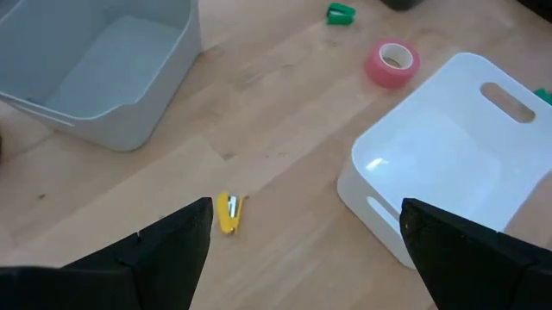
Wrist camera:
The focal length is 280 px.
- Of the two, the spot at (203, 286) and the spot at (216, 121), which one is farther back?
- the spot at (216, 121)
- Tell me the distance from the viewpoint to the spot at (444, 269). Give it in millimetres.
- 81 millimetres
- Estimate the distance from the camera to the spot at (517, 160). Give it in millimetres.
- 298 millimetres
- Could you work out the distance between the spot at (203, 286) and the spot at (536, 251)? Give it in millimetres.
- 243 millimetres
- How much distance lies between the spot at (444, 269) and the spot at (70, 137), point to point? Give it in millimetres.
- 349 millimetres
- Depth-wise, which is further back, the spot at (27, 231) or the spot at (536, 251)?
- the spot at (27, 231)
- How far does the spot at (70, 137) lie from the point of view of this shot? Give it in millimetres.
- 295 millimetres
